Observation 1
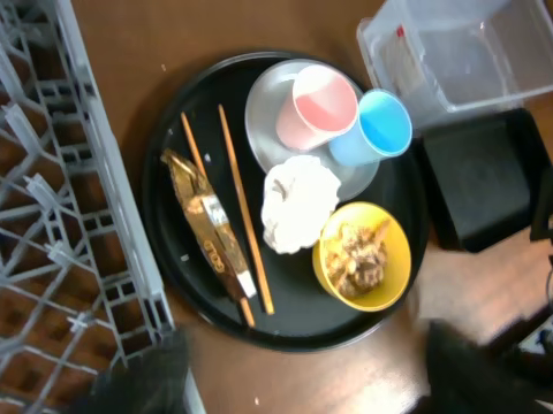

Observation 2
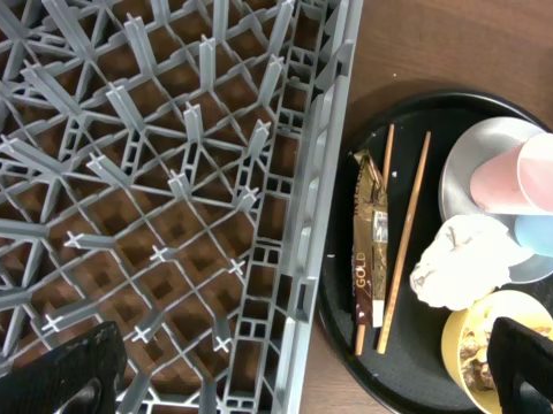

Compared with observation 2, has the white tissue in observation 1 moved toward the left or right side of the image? Left
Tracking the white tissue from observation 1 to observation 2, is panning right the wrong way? No
